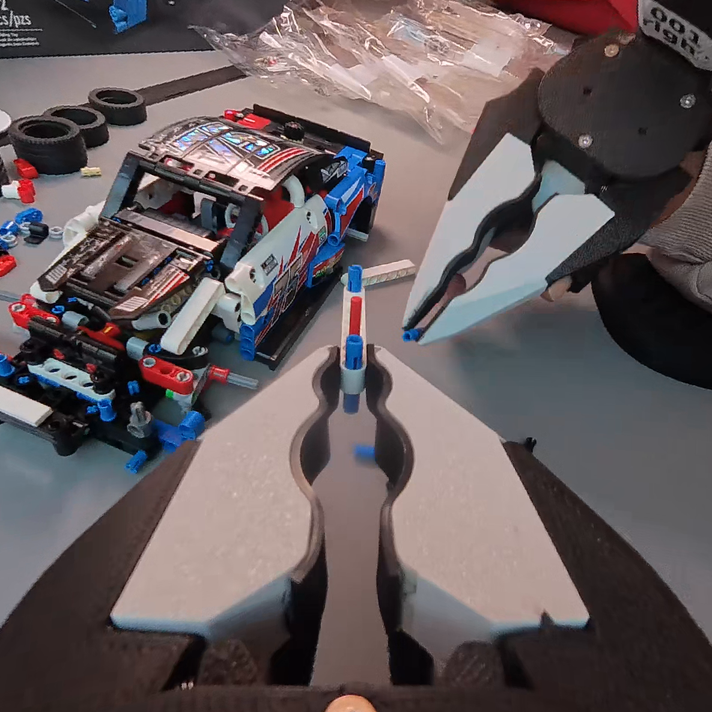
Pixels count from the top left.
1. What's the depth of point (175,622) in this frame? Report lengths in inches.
2.4 inches
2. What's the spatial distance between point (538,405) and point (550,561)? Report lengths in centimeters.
20.5 centimeters
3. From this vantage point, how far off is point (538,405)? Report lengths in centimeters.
26.3 centimeters
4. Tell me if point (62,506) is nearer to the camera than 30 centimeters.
yes
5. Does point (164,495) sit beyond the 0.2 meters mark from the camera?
no
